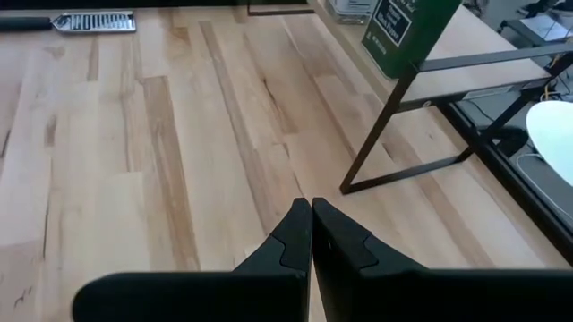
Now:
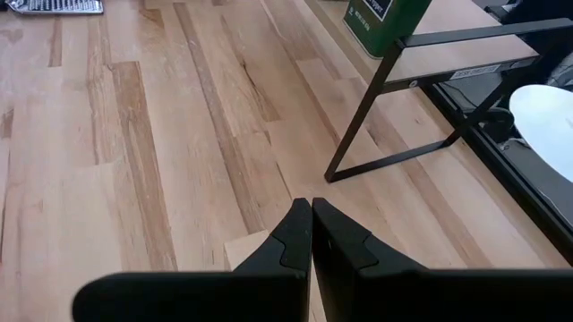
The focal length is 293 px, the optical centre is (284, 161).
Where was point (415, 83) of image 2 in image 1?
[429, 103]
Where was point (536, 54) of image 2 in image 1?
[548, 75]
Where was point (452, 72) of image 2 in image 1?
[464, 93]
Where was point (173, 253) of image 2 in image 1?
[196, 256]
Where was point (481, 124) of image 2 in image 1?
[494, 141]
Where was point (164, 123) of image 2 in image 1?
[190, 135]
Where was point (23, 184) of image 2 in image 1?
[64, 189]
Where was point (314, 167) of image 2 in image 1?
[330, 179]
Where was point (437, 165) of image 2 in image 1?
[450, 179]
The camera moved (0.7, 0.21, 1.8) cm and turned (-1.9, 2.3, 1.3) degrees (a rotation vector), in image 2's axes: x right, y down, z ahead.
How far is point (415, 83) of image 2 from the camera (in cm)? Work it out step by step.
Same point in image 1: (429, 103)
Lens distortion: small
Corrected for the turn = (429, 103) rotated by (1.9, -2.3, -1.3) degrees = (414, 91)
Disparity in y = 91 − 83 = 8 px, too small to triangulate
Estimated depth ≈ 23.5 cm
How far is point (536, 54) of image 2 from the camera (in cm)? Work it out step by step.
Same point in image 1: (548, 75)
Lens distortion: small
Corrected for the turn = (548, 75) rotated by (1.9, -2.3, -1.3) degrees = (528, 62)
Disparity in x = 528 − 536 = -8 px, too small to triangulate
Estimated depth ≈ 28.6 cm
